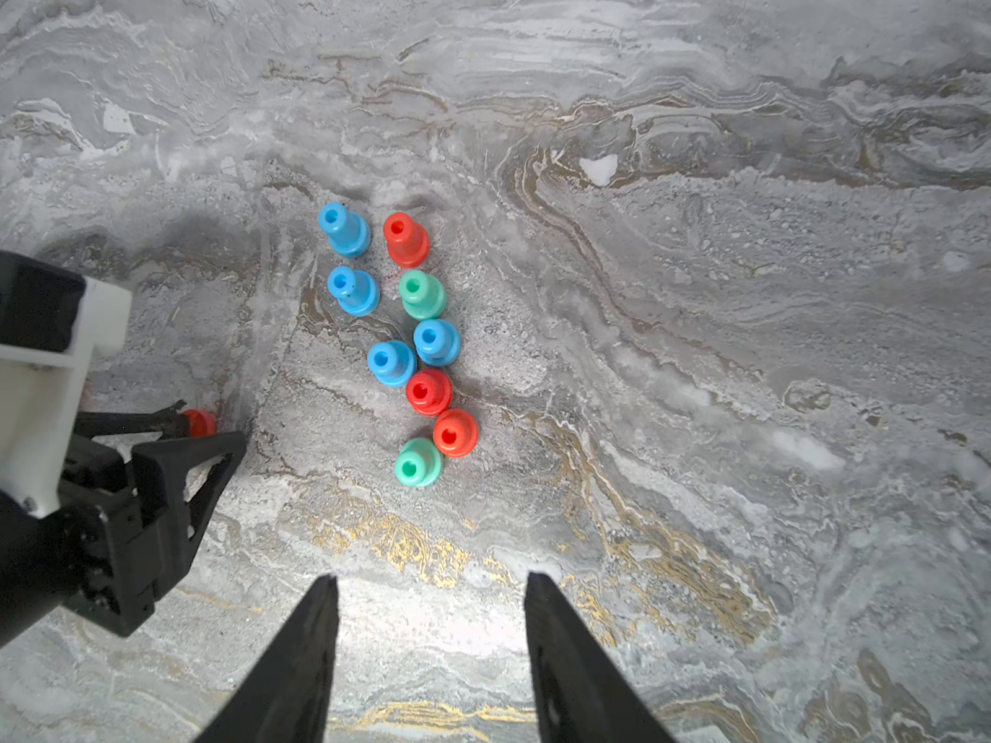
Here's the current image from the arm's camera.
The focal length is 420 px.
Q: how to center the jaws on the red cap located at <406, 236>? left or right, up or down, how much
Report lengths in metres. Roughly is fine. Use signs: + is left and up.
A: 0.02, 0.04
Q: 0.42 m forward along the gripper axis — would that still leave it short of the red cap located at <406, 236>? Yes or no?
A: No
